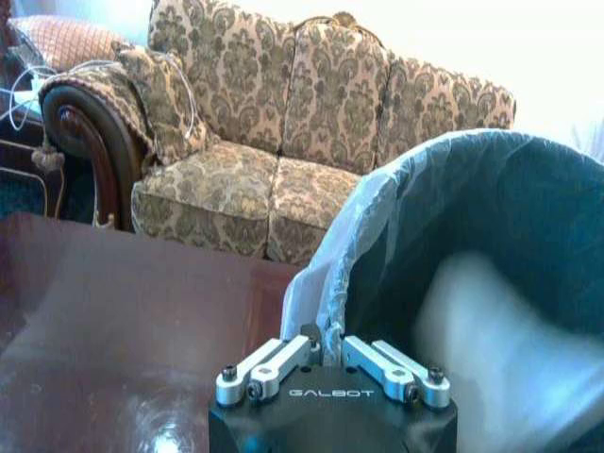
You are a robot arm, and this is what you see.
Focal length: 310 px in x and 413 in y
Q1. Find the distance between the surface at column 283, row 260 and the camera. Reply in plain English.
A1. The range from the camera to the surface at column 283, row 260 is 122.1 centimeters.

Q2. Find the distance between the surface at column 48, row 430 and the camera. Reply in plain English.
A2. The range from the camera to the surface at column 48, row 430 is 40.6 centimeters.

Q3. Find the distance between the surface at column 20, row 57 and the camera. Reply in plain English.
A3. The range from the camera to the surface at column 20, row 57 is 149.3 centimeters.

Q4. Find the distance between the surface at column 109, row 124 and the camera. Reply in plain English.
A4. The range from the camera to the surface at column 109, row 124 is 112.2 centimeters.

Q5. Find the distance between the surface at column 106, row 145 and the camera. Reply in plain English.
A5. The range from the camera to the surface at column 106, row 145 is 113.9 centimeters.

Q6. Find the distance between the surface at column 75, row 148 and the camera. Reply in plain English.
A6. The range from the camera to the surface at column 75, row 148 is 114.9 centimeters.

